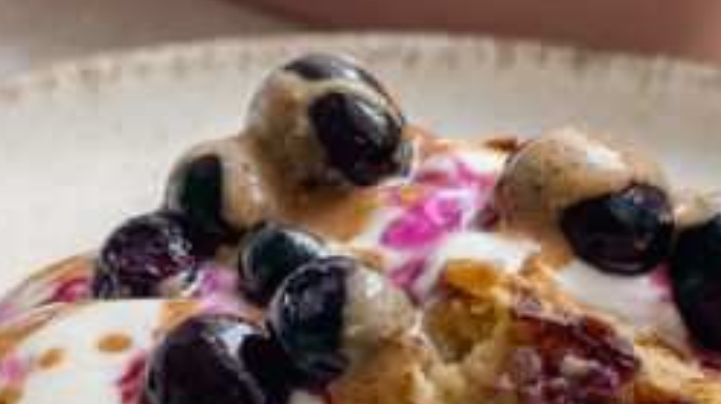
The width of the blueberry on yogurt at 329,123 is 1.9 centimetres.
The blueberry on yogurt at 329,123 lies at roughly 46.7 centimetres from the camera.
